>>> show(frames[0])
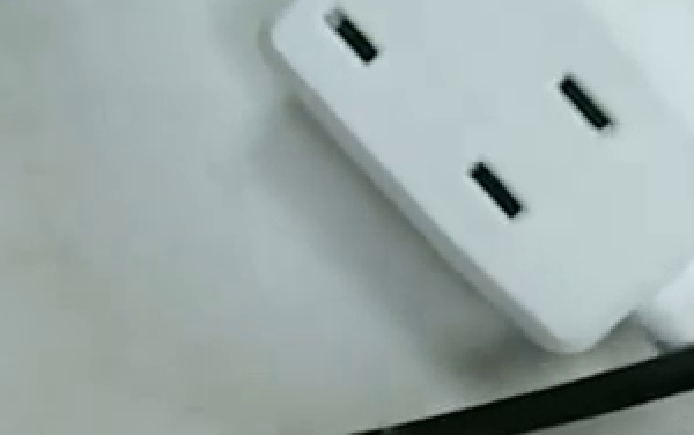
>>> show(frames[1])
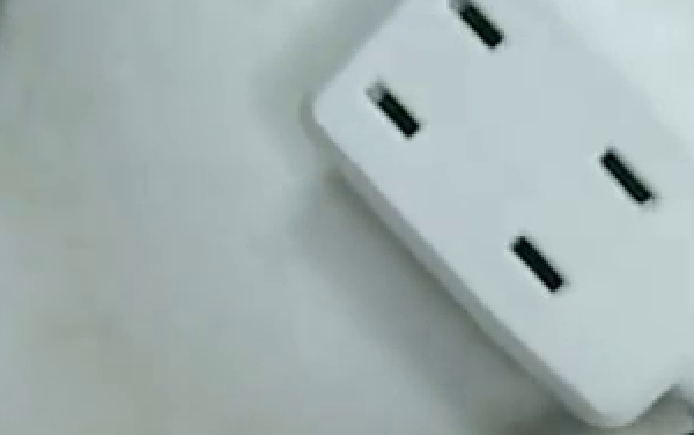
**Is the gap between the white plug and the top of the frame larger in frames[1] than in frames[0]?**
Yes

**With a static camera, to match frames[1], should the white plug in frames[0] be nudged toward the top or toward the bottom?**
Toward the bottom

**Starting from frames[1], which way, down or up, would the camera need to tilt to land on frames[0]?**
Down

